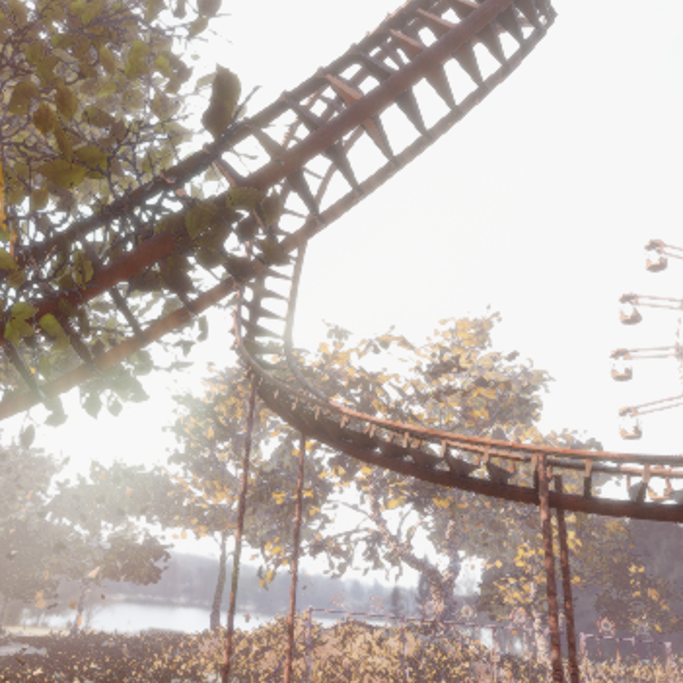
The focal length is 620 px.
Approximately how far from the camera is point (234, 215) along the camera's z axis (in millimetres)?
8802

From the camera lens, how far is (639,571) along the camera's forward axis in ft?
259

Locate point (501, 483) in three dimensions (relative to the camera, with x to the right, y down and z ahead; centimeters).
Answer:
(338, 315, 1439)

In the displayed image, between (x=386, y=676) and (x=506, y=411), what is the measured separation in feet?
95.5

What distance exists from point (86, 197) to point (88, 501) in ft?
195

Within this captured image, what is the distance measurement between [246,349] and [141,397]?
475 centimetres

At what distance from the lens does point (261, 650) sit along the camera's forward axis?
50222 millimetres

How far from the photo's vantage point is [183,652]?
5116cm

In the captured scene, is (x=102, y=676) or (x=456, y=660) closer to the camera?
(x=102, y=676)

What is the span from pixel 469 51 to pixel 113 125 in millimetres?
6787

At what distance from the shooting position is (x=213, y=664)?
4601cm

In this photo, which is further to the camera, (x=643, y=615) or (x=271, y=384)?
(x=643, y=615)

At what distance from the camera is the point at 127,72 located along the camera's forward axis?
9.41 metres

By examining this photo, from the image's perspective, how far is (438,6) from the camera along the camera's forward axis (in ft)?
65.1

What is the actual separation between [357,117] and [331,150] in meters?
0.67

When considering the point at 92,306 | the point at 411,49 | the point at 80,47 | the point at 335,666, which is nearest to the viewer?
the point at 80,47

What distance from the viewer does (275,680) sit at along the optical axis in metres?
47.6

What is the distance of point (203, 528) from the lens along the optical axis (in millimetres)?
69279

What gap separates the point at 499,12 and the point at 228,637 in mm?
15488

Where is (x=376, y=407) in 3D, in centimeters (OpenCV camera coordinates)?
(219, 490, 4688)

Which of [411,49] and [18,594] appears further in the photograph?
[18,594]

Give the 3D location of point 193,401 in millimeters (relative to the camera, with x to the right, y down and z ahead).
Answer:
(-18161, 7207, 72724)

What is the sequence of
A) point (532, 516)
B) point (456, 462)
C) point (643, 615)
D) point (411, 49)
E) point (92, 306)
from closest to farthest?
point (92, 306) < point (411, 49) < point (456, 462) < point (532, 516) < point (643, 615)
